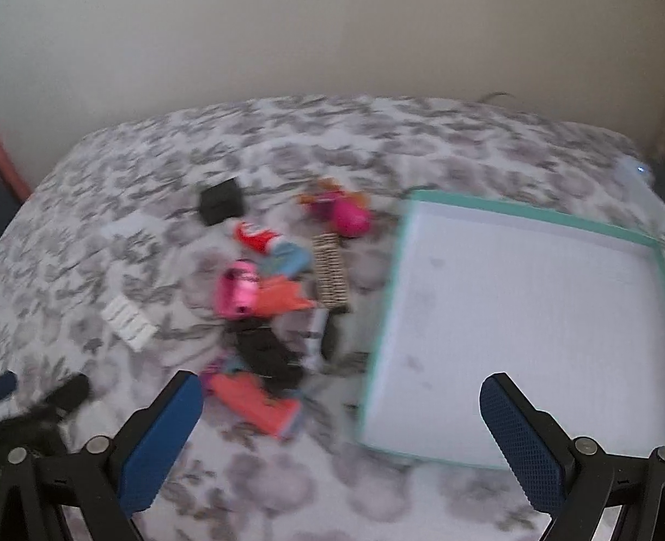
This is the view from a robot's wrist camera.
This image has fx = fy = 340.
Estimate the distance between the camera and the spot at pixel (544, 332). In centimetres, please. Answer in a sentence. It's 23.7cm away.
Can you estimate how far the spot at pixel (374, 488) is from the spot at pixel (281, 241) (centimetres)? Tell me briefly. Just about 23.3cm.
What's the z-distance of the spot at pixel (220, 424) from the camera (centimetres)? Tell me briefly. 23.8cm.
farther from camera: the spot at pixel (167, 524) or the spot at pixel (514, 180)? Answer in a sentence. The spot at pixel (514, 180) sits farther back.
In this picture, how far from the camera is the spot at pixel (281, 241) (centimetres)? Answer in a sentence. The camera is 32.3cm from the spot at pixel (281, 241).
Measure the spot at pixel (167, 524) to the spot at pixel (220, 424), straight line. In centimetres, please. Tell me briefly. About 10.4cm apart.
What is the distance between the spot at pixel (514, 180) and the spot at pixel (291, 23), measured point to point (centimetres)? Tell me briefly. ~43.8cm
